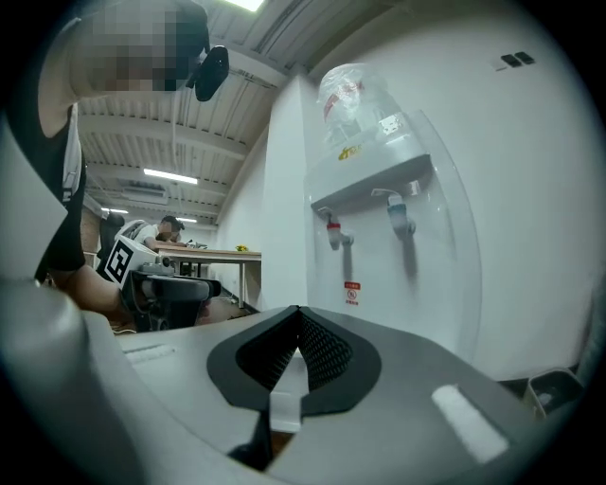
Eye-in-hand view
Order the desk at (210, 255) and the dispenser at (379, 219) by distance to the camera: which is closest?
dispenser
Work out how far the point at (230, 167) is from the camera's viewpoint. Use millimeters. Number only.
3030
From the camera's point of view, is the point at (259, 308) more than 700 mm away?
Yes.
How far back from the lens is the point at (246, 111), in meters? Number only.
1.800
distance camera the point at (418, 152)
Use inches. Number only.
6.6
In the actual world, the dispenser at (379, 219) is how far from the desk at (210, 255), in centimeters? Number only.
130.6
